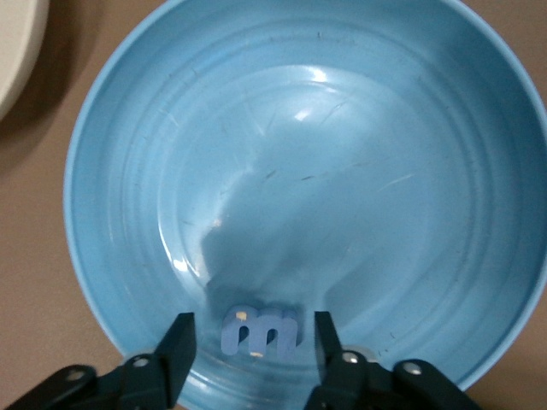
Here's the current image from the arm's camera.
Distance of the blue plate at 103,171 relative to pixel 353,304? Use a full sentence.
Answer:
The distance separating pixel 353,304 and the blue plate at 103,171 is roughly 5.2 inches.
Farther one, pixel 439,70 or pixel 217,244? Use a full sentence.
Answer:
Given pixel 439,70 and pixel 217,244, the farther one from the lens is pixel 217,244.
If you measured straight from pixel 108,28 to pixel 32,84 with a ruler, what would you get? Use a full sentence.
Answer:
Going straight from pixel 108,28 to pixel 32,84 covers 1.9 inches.
Along the viewing direction, how far away is pixel 125,352? Use a full sentence.
Answer:
Looking through the camera, pixel 125,352 is about 5.9 inches away.
what is distance of the blue plate at 103,171 to the camera
Use a full sentence.
Answer:
The blue plate at 103,171 appears at a camera distance of 5.7 inches.
